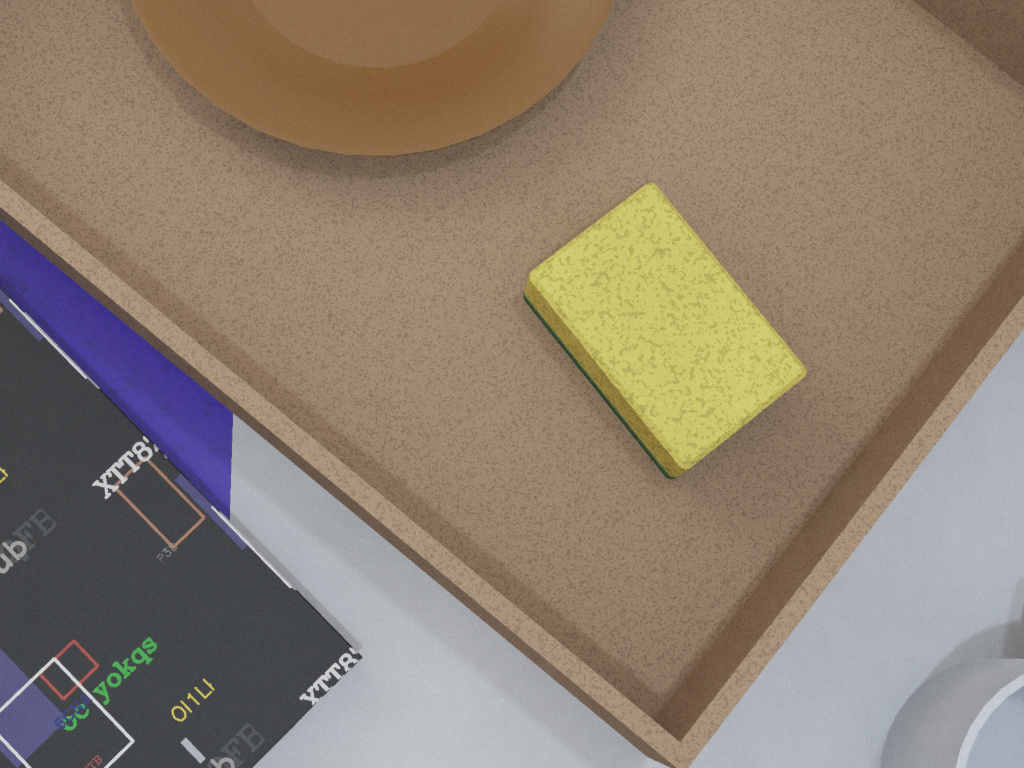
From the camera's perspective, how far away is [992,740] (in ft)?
1.803

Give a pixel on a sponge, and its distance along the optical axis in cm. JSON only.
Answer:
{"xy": [661, 331], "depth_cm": 53.4}

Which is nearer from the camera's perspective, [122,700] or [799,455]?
[122,700]

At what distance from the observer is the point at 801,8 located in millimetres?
595

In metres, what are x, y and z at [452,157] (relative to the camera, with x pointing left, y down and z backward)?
(0.023, -0.086, -0.576)

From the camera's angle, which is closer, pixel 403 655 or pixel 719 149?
pixel 403 655

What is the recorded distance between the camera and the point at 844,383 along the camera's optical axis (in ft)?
1.871

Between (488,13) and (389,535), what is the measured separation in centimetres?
20.9

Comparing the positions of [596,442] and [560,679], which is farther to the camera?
[596,442]

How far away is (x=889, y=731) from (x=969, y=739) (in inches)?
2.95

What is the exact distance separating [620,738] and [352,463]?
0.138 metres

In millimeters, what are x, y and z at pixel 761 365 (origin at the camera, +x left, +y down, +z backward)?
(-88, -6, -534)

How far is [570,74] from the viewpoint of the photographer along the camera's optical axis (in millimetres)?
584

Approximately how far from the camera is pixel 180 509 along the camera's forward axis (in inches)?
20.78

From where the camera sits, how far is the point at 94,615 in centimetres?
52.0

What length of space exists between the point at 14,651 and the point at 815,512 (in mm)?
287

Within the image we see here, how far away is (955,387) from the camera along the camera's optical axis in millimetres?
498

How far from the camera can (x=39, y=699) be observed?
51.4 centimetres
